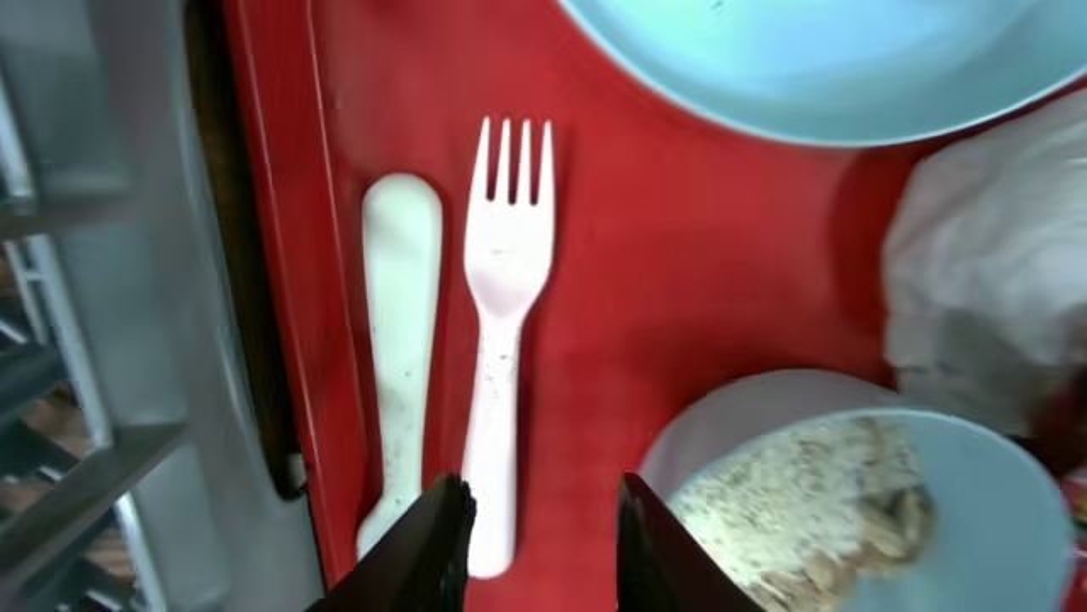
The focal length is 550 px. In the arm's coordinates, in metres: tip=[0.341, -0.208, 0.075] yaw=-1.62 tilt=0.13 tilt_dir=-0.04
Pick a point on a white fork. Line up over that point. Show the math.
White fork: at (501, 323)
Going straight down, the gripper lands at: (542, 336)
Gap right in the image ≈ -0.012 m
Gap up in the image ≈ 0.005 m
Image right, in the arm's axes = (cos(yaw), sin(yaw)) = (cos(-1.62), sin(-1.62)) = (-0.049, -0.999)
Image up, in the arm's axes = (-sin(yaw), cos(yaw)) = (0.999, -0.049)
Move = gap right × image right + gap up × image up = -0.012 × (-0.049, -0.999) + 0.005 × (0.999, -0.049) = (0.006, 0.012) m
Target = tip + move = (0.341, -0.208) + (0.006, 0.012) = (0.347, -0.196) m
Distance to move = √(0.006² + 0.012²) = 0.013 m
Lined up already (within 0.02 m)? 0.013 < 0.02, so yes
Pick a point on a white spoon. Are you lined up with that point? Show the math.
White spoon: at (399, 323)
Going straight down, the gripper lands at: (542, 336)
Gap right in the image ≈ -0.041 m
Gap up in the image ≈ 0.007 m
Image right, in the arm's axes = (cos(yaw), sin(yaw)) = (cos(-1.62), sin(-1.62)) = (-0.049, -0.999)
Image up, in the arm's axes = (-sin(yaw), cos(yaw)) = (0.999, -0.049)
Move = gap right × image right + gap up × image up = -0.041 × (-0.049, -0.999) + 0.007 × (0.999, -0.049) = (0.009, 0.041) m
Target = tip + move = (0.341, -0.208) + (0.009, 0.041) = (0.350, -0.167) m
Distance to move = √(0.009² + 0.041²) = 0.042 m
Lined up (within 0.02 m)? 0.042 ≥ 0.02, so no
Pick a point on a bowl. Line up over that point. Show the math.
Bowl: at (850, 512)
Going straight down, the gripper lands at: (542, 336)
Gap right in the image ≈ 0.103 m
Gap up in the image ≈ -0.057 m
Image right, in the arm's axes = (cos(yaw), sin(yaw)) = (cos(-1.62), sin(-1.62)) = (-0.049, -0.999)
Image up, in the arm's axes = (-sin(yaw), cos(yaw)) = (0.999, -0.049)
Move = gap right × image right + gap up × image up = 0.103 × (-0.049, -0.999) + (-0.057) × (0.999, -0.049) = (-0.062, -0.100) m
Target = tip + move = (0.341, -0.208) + (-0.062, -0.100) = (0.279, -0.308) m
Distance to move = √((-0.062)² + (-0.100)²) = 0.118 m
Lined up already (within 0.02 m)? 0.118 ≥ 0.02, so no
